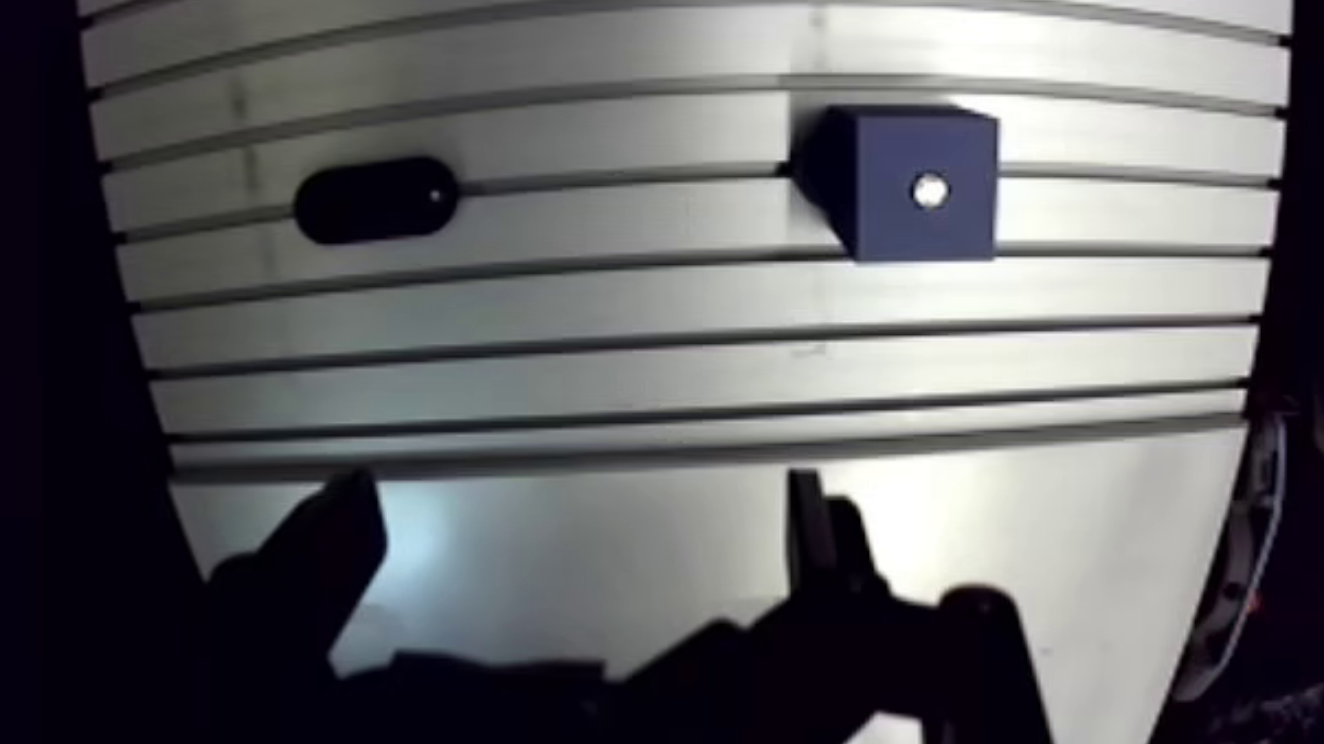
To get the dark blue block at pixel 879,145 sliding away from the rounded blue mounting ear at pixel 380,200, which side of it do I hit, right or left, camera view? Left.
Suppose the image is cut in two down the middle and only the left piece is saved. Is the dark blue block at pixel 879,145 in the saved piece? No.
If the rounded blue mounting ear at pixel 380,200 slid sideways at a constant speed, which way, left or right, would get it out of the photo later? Right.
